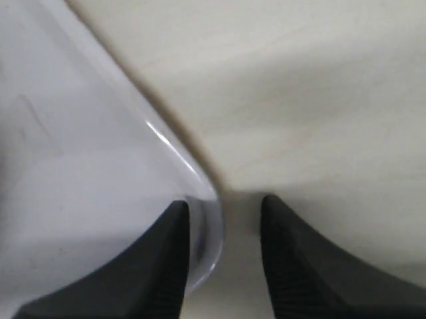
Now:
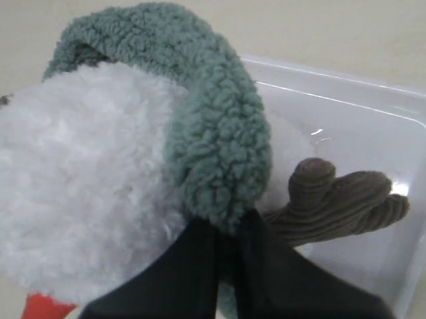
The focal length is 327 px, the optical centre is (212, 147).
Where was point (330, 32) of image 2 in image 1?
out of view
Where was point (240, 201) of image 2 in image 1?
moved
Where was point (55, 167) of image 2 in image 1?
out of view
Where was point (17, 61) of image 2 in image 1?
out of view
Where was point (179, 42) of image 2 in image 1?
out of view
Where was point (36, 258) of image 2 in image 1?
out of view
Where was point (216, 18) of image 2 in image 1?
out of view
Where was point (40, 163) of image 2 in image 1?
out of view
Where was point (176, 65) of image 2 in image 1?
out of view
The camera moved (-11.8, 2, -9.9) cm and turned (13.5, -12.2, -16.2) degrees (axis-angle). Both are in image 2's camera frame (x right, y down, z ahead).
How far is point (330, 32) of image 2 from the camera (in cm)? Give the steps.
Match in image 1: out of view, so can't triangulate
Depth ~ 25.5 cm
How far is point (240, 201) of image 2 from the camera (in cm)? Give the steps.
Match in image 1: it moved, so can't triangulate
Depth ~ 10.4 cm
